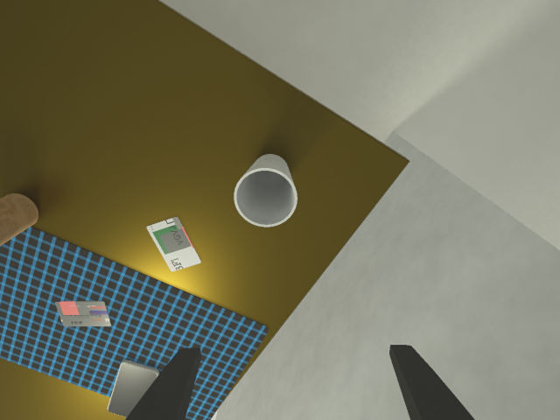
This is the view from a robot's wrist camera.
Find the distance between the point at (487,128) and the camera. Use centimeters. 117.5 centimeters.
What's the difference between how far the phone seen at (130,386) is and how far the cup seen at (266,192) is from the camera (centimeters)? 17.7 centimeters.
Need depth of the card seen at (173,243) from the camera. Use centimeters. 54.2 centimeters.
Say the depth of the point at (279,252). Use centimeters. 54.3 centimeters.
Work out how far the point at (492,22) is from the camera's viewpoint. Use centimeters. 105.0 centimeters.
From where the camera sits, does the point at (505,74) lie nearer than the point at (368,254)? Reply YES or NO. NO.
